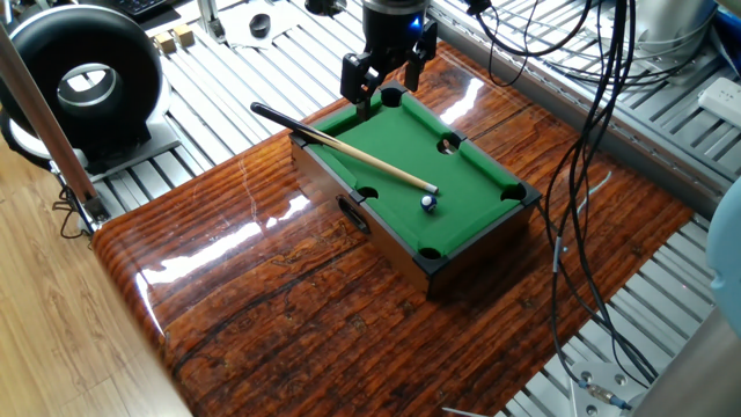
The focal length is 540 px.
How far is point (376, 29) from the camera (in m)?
0.619
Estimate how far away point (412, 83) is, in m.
0.751
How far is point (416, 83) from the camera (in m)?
0.745
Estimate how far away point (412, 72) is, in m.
0.738
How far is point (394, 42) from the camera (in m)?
0.625
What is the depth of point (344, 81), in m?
0.666
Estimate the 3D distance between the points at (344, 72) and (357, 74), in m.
0.022
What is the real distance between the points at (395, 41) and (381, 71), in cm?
4.9
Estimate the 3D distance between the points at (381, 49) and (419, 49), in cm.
10.4
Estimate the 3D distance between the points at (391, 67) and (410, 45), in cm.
3.6
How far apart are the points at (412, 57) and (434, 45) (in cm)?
4.6
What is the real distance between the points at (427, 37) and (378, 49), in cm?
9.4
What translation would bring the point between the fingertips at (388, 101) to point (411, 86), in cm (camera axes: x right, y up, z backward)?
3.3, 2.4, -1.3
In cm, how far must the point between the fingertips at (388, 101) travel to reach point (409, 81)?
4.4
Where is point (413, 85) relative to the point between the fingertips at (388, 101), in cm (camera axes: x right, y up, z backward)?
3.6, 2.4, -0.7
